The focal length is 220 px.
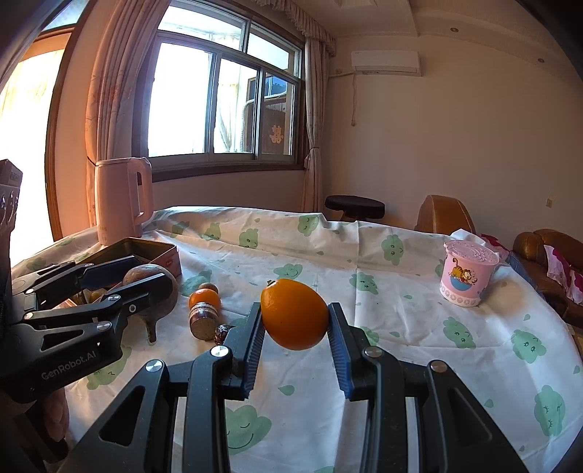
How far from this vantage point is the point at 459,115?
1.508 metres

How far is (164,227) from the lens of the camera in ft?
1.631

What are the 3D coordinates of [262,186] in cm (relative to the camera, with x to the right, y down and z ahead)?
(-27.7, -56.9, 192.4)

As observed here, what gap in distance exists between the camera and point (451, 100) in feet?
4.901

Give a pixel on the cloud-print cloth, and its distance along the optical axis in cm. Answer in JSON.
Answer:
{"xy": [400, 328], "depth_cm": 24.0}

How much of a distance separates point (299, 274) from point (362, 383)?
0.301 m

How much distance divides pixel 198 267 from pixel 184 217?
0.220 metres

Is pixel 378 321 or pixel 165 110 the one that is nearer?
pixel 378 321

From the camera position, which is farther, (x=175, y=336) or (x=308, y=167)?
(x=308, y=167)

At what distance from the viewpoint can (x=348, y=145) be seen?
2.328m

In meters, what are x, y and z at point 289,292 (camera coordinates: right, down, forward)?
(-0.002, 0.020, 0.107)

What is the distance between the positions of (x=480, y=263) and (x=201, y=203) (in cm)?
154.7

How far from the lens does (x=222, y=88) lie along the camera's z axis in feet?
4.445

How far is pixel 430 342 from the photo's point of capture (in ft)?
0.698

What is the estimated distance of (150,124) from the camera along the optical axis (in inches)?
39.66

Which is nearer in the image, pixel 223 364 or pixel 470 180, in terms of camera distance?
pixel 223 364

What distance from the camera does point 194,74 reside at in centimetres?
110.4

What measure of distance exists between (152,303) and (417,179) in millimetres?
2493
